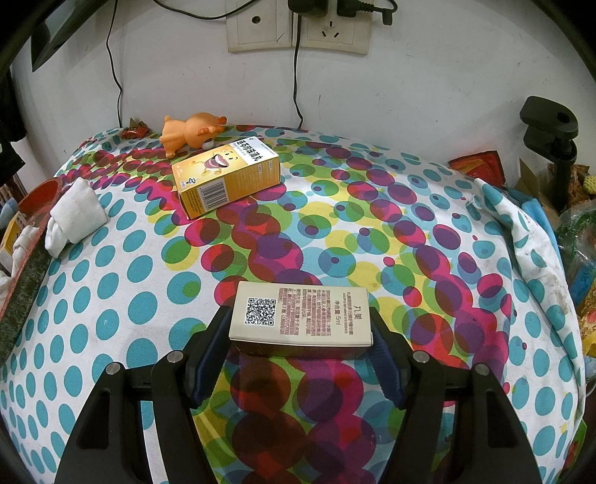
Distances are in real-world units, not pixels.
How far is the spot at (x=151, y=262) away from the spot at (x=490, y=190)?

294 millimeters

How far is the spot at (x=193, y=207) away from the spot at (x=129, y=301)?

86 millimeters

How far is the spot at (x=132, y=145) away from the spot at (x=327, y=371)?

424 millimeters

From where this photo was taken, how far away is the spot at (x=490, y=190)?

151 millimeters

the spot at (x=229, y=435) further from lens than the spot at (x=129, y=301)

no

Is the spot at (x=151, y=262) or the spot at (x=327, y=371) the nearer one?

the spot at (x=327, y=371)

